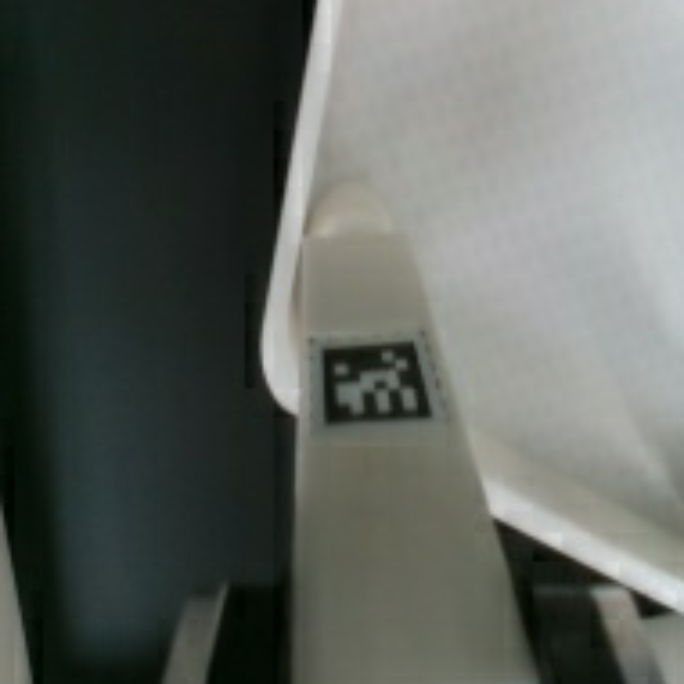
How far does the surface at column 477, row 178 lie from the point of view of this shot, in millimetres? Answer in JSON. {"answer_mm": 196}
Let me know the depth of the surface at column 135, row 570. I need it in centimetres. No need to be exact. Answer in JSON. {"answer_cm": 22}
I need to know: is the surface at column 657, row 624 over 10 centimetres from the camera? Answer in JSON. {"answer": true}
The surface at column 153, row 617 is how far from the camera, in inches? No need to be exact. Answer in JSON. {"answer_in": 9}
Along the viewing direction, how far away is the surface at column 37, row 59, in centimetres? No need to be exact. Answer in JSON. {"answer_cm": 19}
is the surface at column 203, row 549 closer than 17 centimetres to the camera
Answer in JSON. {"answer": false}
